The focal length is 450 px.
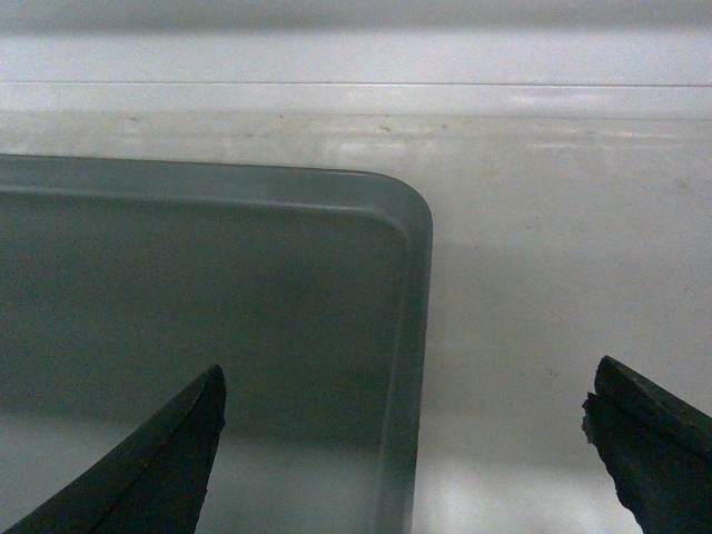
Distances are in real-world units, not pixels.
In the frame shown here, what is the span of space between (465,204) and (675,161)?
0.380 ft

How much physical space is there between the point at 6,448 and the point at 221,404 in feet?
0.30

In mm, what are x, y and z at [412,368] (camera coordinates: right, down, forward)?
(16, 31, 149)

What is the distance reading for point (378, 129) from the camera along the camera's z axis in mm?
270

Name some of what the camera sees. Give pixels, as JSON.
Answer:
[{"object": "tray", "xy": [200, 300]}]

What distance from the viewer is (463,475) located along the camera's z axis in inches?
5.15

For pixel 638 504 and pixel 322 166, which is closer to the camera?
pixel 638 504

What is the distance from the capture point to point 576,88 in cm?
25.8

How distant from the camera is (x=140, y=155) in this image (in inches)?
10.67

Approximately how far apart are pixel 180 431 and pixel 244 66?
10.21 inches

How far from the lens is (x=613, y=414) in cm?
8.9

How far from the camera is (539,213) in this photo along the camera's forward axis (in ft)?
0.69

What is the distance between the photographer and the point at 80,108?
0.31 metres

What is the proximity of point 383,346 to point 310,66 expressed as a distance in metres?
0.19

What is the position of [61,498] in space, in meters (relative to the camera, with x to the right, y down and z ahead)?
(-0.044, 0.032, 0.064)

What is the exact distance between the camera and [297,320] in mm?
189

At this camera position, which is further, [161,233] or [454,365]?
[161,233]

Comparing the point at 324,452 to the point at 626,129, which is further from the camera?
the point at 626,129
